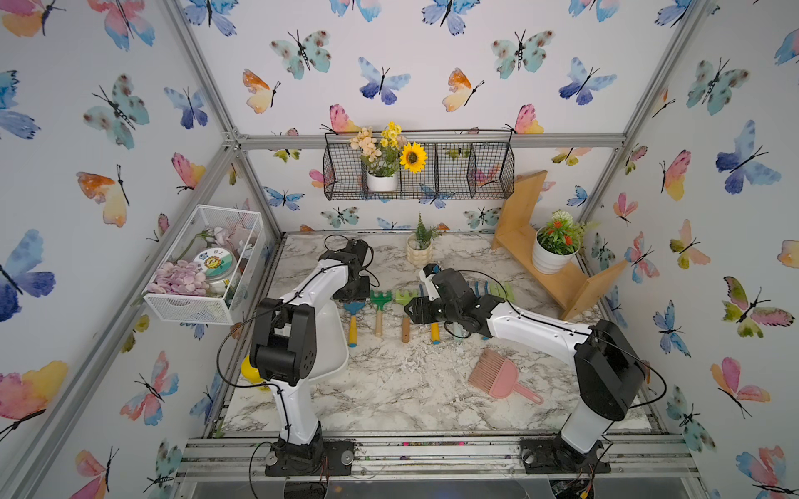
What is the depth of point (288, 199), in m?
1.15
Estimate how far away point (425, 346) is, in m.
0.94
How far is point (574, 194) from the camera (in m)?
1.13
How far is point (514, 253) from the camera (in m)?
1.08
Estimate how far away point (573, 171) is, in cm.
104.0
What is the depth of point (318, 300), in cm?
57.7
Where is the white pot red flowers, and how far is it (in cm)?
(557, 241), 89.8 cm
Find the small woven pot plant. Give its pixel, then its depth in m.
(419, 245), 1.127 m
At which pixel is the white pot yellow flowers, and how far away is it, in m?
(382, 156), 0.885 m
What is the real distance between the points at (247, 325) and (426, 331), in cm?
59.4
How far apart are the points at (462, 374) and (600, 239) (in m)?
0.71
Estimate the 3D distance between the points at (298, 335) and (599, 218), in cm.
113.7
